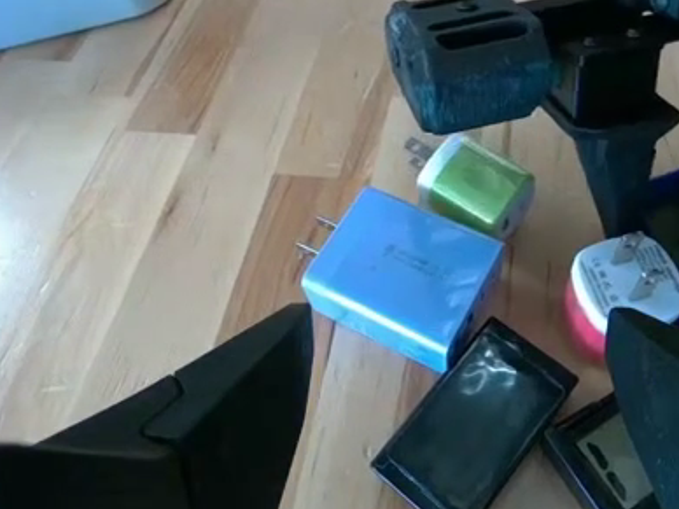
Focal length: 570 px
estimated 3D distance, the light blue plug block at pixel (406, 273) to the green plug at pixel (473, 186) - 0.041 m
the spot at (473, 373) to the spot at (394, 257) straight line - 0.046 m
estimated 3D distance, the spot at (427, 431) to the spot at (606, 270) - 0.073 m
dist the spot at (90, 240) to the spot at (79, 182) - 0.035 m
distance camera to the light blue plug block at pixel (406, 273) - 0.186 m
farthest of the spot at (637, 403) and the spot at (427, 431) - the spot at (427, 431)
